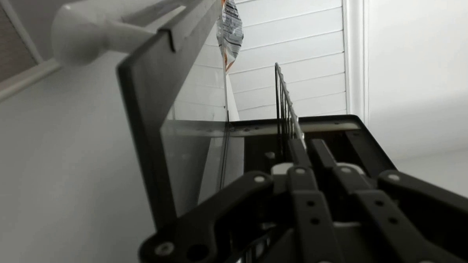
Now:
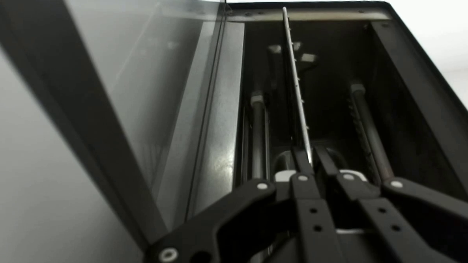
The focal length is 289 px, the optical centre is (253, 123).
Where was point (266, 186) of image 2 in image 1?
on the gripper
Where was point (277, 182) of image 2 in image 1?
on the gripper
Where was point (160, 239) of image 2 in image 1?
on the gripper
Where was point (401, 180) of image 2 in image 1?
on the gripper
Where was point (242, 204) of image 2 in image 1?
on the gripper
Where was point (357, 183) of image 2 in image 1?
on the gripper
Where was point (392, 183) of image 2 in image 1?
on the gripper
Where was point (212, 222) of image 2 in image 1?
on the gripper
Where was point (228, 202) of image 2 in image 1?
on the gripper
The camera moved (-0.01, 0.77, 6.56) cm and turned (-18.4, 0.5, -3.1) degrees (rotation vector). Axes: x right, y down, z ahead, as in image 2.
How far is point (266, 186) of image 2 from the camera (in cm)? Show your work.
In image 1: it moves with the camera, so can't triangulate
Estimated depth ≈ 12.0 cm
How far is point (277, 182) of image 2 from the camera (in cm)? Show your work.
In image 1: it moves with the camera, so can't triangulate
Estimated depth ≈ 13.0 cm
